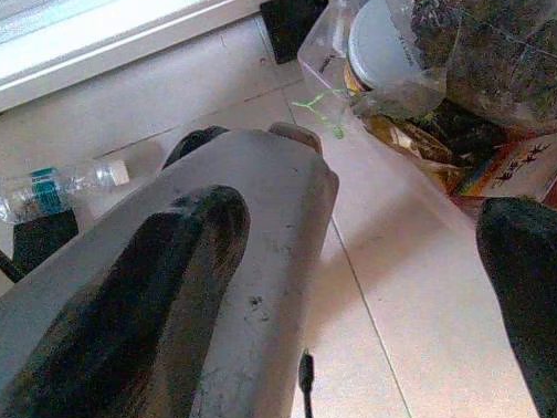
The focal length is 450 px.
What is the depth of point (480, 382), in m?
0.536
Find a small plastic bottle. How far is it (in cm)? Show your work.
Position in the image: (43, 192)
Endpoints: (54, 168), (65, 211)
Size in the image = sqrt((65 - 54)**2 + (211 - 168)**2) = 44 px
Actual size ~ 5.5 cm
Depth = focal length * actual size / size in the image = 450 * 5.5 / 44 = 56.2 cm
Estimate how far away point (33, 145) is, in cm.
55.6
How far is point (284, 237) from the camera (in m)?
0.140
